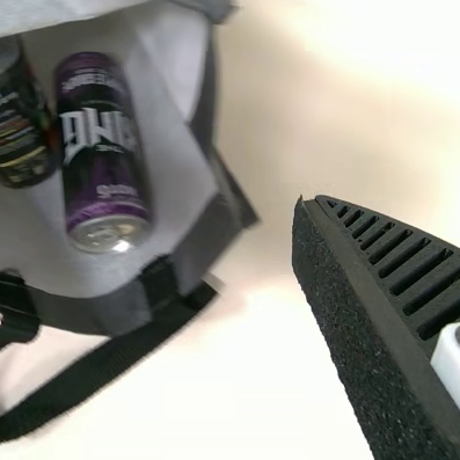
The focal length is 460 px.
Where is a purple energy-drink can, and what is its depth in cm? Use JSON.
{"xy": [107, 216], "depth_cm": 28.1}
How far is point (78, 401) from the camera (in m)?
0.289
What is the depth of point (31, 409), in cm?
29.0
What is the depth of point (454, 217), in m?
0.310
